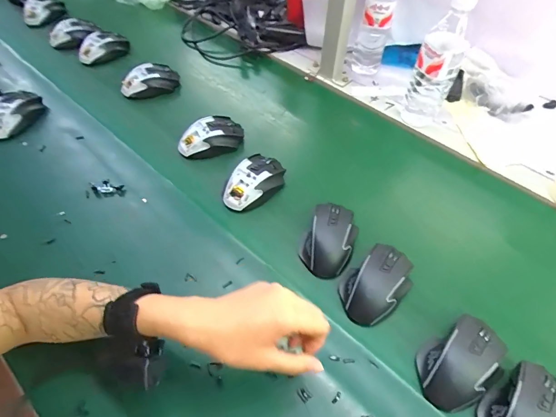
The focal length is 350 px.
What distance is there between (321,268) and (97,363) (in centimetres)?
28.8

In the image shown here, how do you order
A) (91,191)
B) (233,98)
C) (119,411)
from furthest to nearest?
(233,98)
(91,191)
(119,411)

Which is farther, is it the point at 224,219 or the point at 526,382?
the point at 224,219

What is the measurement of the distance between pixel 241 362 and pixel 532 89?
803mm

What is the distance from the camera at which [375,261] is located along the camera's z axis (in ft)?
1.522

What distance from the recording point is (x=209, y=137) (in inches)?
24.09

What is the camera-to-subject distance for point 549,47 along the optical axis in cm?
76.0

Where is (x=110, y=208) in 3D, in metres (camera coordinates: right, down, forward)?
(-0.259, 0.000, 0.546)

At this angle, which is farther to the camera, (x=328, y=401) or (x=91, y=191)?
(x=91, y=191)

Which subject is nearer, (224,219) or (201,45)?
(224,219)

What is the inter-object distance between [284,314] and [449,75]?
508 millimetres

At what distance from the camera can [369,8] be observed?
67.5 cm

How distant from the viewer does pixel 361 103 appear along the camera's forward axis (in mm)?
722

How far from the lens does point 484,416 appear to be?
0.391m

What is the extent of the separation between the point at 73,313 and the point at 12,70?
69.3cm

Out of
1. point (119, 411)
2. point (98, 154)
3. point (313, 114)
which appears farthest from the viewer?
point (313, 114)

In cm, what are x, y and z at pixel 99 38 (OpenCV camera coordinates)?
(-39.2, -37.3, 77.6)

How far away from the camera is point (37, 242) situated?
50.3 cm

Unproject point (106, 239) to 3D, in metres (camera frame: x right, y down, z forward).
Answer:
(-0.251, 0.045, 0.518)

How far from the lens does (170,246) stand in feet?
1.728

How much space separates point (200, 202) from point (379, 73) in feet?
1.684

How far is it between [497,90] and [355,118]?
276mm

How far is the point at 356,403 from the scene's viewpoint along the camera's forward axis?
0.389 m
